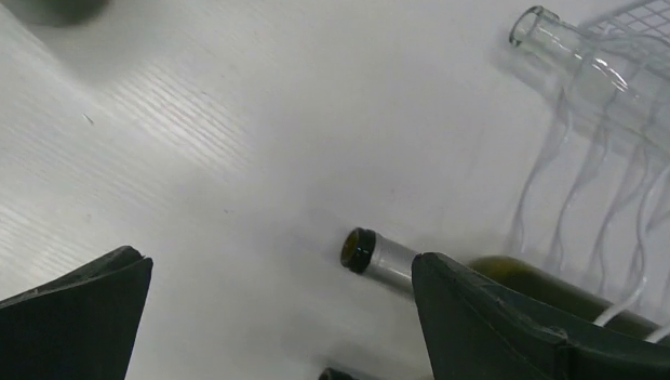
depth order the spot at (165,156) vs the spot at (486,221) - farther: the spot at (486,221)
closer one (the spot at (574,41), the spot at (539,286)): the spot at (539,286)
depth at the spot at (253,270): 0.316 metres
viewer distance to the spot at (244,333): 0.316 metres
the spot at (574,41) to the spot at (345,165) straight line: 0.207 metres
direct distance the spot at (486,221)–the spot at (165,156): 0.241 metres
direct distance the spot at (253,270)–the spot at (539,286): 0.188 metres
